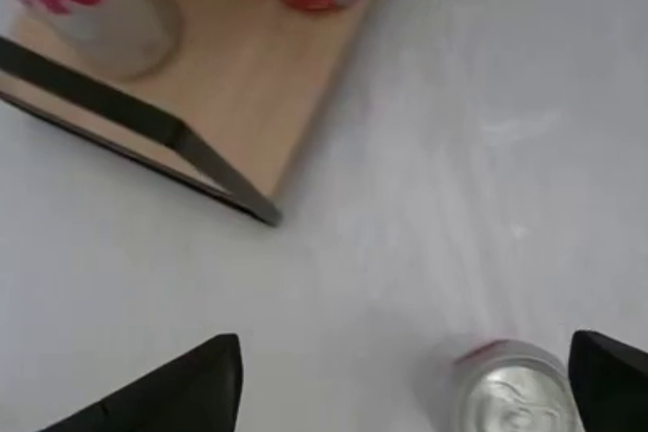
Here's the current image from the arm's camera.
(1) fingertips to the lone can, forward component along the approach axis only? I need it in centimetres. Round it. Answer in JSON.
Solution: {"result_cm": 9}
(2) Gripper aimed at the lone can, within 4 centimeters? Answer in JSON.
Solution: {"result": false}
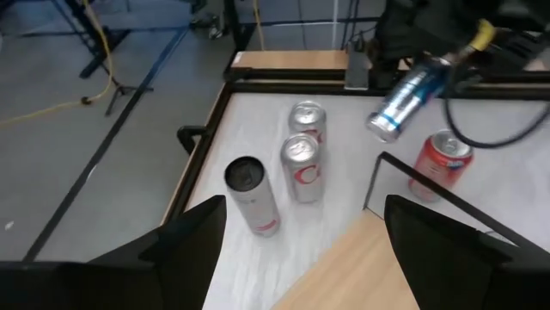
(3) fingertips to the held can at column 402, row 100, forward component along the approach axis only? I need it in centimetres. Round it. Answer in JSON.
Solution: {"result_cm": 28}
